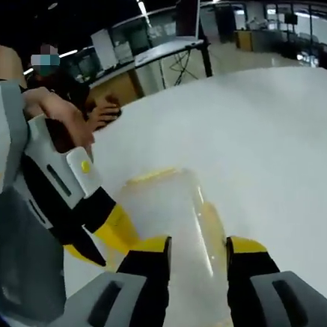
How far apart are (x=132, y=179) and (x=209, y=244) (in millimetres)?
183

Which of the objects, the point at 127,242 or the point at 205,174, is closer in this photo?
the point at 127,242

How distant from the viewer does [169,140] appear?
33.4 cm

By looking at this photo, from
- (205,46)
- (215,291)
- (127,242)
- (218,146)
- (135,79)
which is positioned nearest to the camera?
(127,242)

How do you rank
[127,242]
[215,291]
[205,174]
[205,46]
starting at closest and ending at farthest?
[127,242]
[215,291]
[205,174]
[205,46]

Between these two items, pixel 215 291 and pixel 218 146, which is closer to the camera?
pixel 215 291

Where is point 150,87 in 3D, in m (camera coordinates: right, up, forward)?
(-0.218, 1.064, 2.056)

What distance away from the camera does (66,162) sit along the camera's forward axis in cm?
8.5

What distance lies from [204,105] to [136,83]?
172.0 centimetres

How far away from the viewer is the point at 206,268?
0.510 feet

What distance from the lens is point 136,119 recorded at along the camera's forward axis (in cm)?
46.1

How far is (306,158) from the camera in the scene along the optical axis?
0.19 meters

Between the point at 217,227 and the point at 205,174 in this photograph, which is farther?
the point at 205,174

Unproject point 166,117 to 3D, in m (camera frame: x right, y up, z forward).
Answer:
(0.005, 0.118, 0.403)

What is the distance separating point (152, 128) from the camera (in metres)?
0.39

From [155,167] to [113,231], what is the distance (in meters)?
0.20

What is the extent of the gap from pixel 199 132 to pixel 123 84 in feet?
5.38

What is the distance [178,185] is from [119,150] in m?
0.20

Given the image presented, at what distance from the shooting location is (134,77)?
69.52 inches

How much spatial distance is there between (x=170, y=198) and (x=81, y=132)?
0.16 meters

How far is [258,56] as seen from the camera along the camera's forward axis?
283.5cm

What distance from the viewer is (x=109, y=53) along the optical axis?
2787 millimetres

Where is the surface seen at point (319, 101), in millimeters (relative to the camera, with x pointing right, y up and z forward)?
(420, 184, 257)
